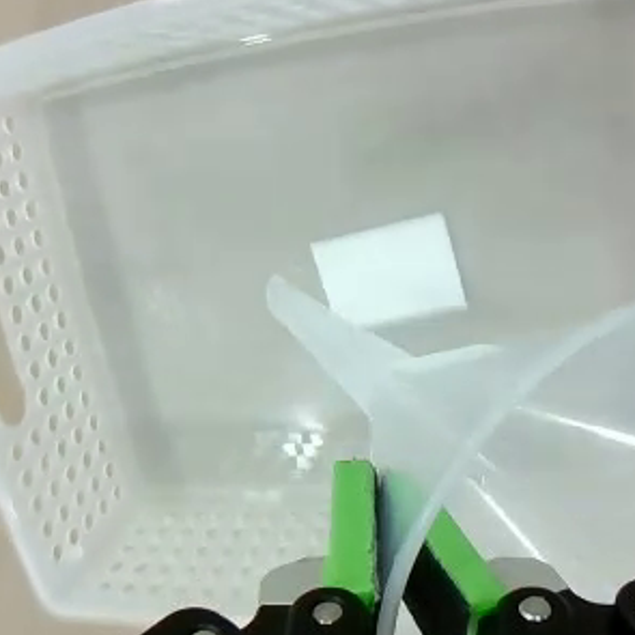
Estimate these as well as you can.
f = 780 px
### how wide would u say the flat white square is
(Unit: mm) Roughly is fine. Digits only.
35

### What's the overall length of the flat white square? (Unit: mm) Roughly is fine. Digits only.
50

